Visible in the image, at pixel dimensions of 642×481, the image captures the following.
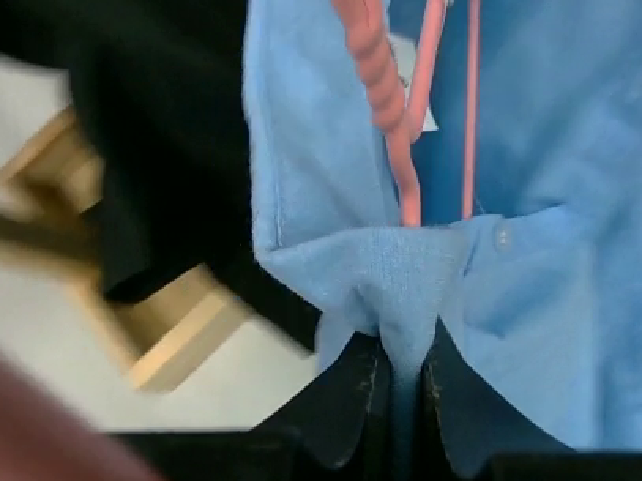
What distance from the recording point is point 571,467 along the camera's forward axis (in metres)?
0.032

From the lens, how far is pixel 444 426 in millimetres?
78

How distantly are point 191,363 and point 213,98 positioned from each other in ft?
1.064

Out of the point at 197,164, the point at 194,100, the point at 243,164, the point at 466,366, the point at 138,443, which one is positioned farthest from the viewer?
the point at 243,164

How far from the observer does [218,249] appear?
460 millimetres

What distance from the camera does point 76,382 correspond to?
0.548 meters

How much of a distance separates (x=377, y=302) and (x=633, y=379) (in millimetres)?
317

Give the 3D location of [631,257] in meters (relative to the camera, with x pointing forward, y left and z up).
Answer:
(0.357, -0.190, -0.011)

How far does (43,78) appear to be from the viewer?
0.641 meters

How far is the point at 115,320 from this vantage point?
49.8cm

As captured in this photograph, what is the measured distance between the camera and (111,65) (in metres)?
0.159

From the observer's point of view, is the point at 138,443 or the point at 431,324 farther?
the point at 431,324

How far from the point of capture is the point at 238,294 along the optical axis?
0.454 metres

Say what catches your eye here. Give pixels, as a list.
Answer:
- thin pink wire hanger (380, 76)

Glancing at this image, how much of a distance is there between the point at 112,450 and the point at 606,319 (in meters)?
0.378

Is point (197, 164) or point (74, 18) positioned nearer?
point (74, 18)

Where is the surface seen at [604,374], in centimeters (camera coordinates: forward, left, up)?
(36.0, -17.5, -8.3)

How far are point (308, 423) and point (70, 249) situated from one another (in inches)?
17.51
